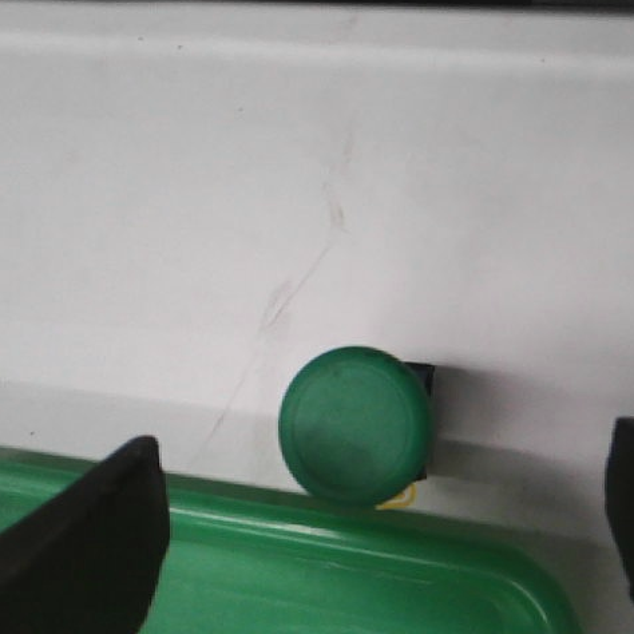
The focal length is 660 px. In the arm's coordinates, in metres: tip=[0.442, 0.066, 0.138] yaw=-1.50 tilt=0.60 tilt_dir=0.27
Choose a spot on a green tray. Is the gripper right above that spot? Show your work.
Green tray: pixel (260, 561)
Spot straight below the gripper: (421, 470)
Gap right in the image ≈ -0.065 m
Gap up in the image ≈ -0.032 m
Image right, in the arm's axes = (cos(yaw), sin(yaw)) = (cos(-1.50), sin(-1.50)) = (0.071, -0.997)
Image up, in the arm's axes = (-sin(yaw), cos(yaw)) = (0.997, 0.071)
Move = gap right × image right + gap up × image up = -0.065 × (0.071, -0.997) + (-0.032) × (0.997, 0.071) = (-0.037, 0.063) m
Goal = tip + move = (0.442, 0.066) + (-0.037, 0.063) = (0.405, 0.129) m
Distance to move = √((-0.037)² + 0.063²) = 0.073 m
Lined up (within 0.02 m)? 0.073 ≥ 0.02, so no
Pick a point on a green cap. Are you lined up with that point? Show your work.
Green cap: pixel (355, 412)
Spot straight below the gripper: (421, 470)
Gap right in the image ≈ -0.016 m
Gap up in the image ≈ 0.014 m
Image right, in the arm's axes = (cos(yaw), sin(yaw)) = (cos(-1.50), sin(-1.50)) = (0.071, -0.997)
Image up, in the arm's axes = (-sin(yaw), cos(yaw)) = (0.997, 0.071)
Move = gap right × image right + gap up × image up = -0.016 × (0.071, -0.997) + 0.014 × (0.997, 0.071) = (0.013, 0.017) m
Goal = tip + move = (0.442, 0.066) + (0.013, 0.017) = (0.455, 0.083) m
Distance to move = √(0.013² + 0.017²) = 0.021 m
Lined up (within 0.02 m)? 0.021 ≥ 0.02, so no
